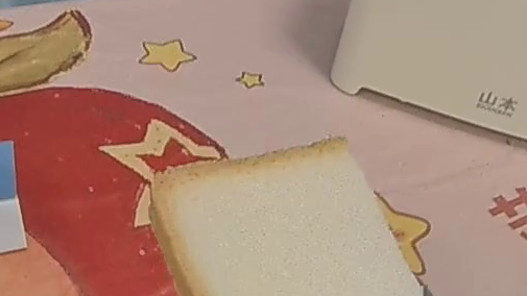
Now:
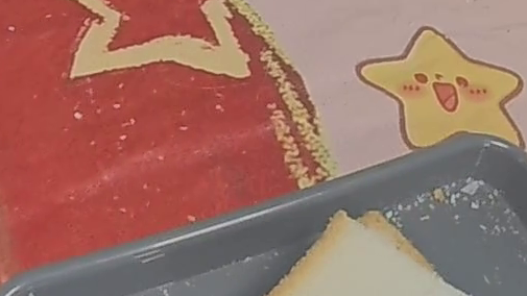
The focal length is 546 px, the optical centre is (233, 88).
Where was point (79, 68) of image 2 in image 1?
[139, 219]
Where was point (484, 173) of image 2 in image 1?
hidden
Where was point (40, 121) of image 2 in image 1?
[118, 256]
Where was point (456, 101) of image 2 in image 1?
hidden
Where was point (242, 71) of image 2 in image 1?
hidden
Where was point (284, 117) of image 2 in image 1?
hidden
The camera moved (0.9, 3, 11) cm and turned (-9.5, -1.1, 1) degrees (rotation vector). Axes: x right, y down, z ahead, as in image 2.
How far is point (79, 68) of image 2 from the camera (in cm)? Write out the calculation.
Match in image 1: (139, 219)
Lens distortion: small
With the camera's turn undone = (139, 219) rotated by (9.5, 1.1, -1) degrees = (153, 127)
Shift in x = 153 − 79 = 74 px
Pixels from centre = 153 − 233 = -80 px
Depth = (focal length × move right − pixels from centre × move ahead) / shift = (546 × 0.9 − (-80) × 11) / 74 = (491.4 − (-880)) / 74 = 1371.4 / 74 = 18.5 cm
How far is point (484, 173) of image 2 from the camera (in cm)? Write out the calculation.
Match in image 1: hidden, so can't triangulate
Depth ≈ 15.5 cm
